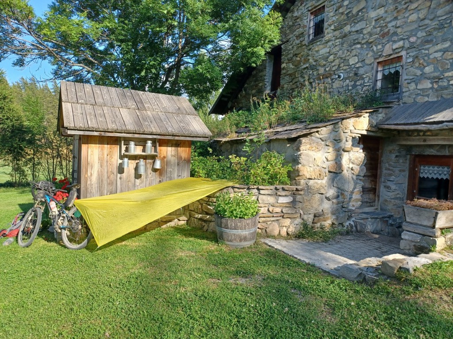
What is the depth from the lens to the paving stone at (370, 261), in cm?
414.1
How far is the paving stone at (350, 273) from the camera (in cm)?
384.4
